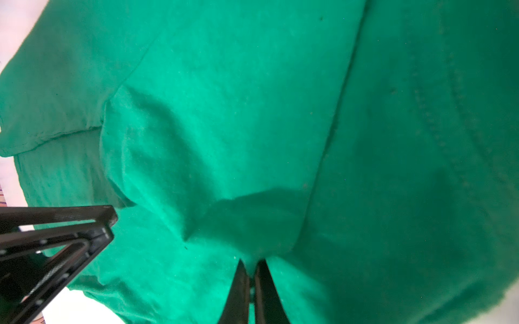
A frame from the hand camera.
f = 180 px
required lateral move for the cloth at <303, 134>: right
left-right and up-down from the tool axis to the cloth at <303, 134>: 2.6 centimeters right, 5.9 centimeters up
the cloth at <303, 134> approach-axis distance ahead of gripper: 2.0 centimeters
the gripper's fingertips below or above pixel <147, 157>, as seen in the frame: below
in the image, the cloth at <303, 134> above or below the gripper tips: above
